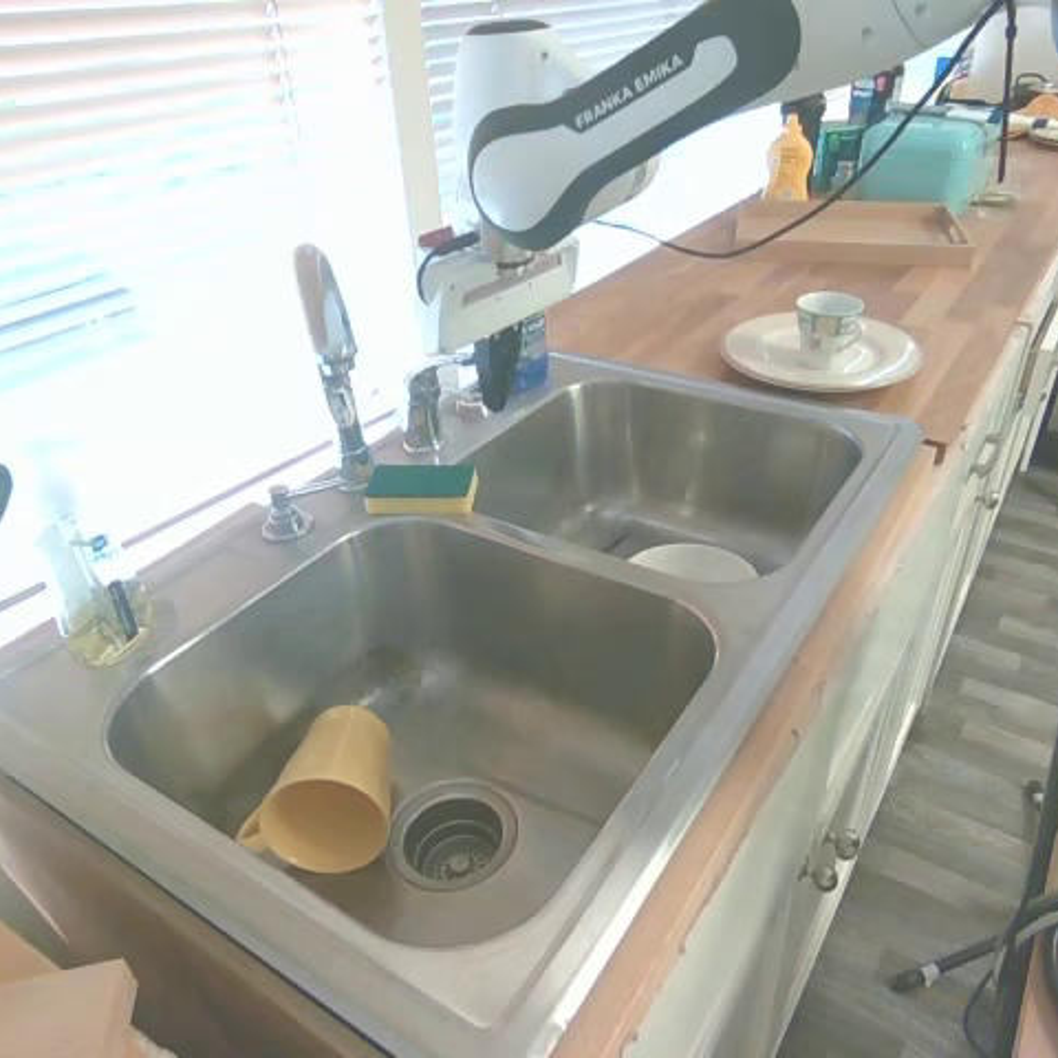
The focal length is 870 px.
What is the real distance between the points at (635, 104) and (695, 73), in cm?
4.2
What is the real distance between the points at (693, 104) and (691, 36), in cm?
3.7
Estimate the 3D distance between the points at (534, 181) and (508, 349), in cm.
26.8
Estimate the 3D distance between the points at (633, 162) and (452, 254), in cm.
22.4
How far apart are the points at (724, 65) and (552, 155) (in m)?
0.127
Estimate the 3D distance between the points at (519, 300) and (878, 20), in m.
0.400
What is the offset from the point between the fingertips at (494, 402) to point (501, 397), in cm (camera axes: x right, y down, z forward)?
0.8, -0.2, -1.4
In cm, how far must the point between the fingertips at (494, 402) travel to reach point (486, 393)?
1.7
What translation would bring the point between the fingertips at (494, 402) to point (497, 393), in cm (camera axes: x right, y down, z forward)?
0.5, -0.5, -2.4
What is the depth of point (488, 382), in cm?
87.3
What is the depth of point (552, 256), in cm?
84.1
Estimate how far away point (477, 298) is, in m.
0.780
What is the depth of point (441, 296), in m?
0.740
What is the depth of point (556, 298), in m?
0.873
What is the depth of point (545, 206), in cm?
61.0
